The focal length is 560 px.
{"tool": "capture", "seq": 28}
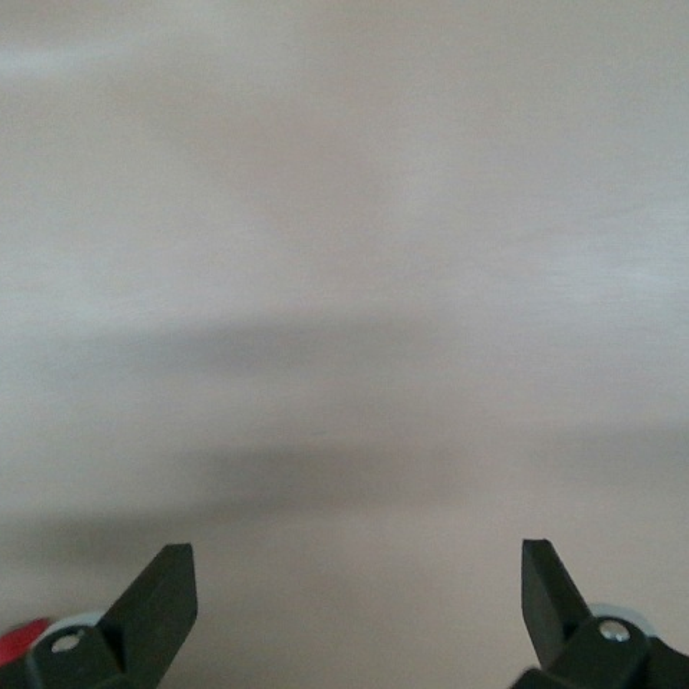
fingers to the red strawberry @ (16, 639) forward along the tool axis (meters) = 0.161
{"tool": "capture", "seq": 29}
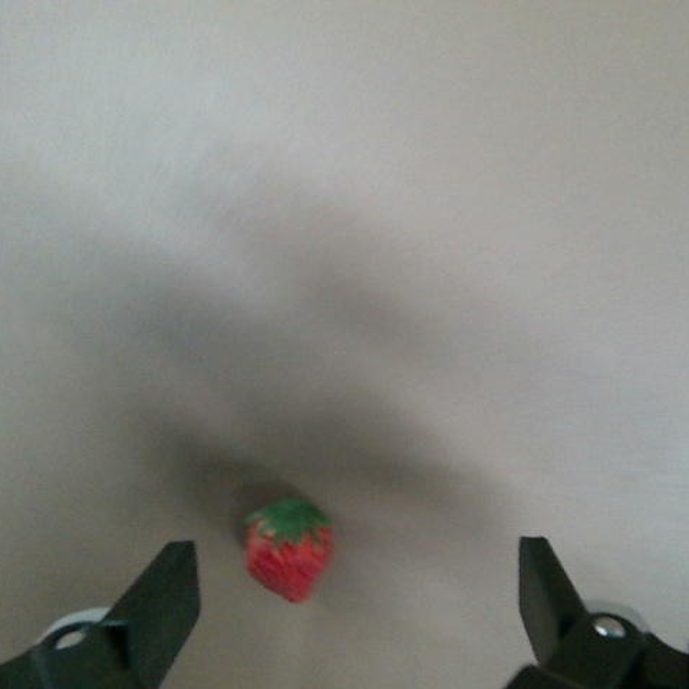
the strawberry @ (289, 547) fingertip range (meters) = 0.051
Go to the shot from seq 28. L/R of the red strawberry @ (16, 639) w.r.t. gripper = left
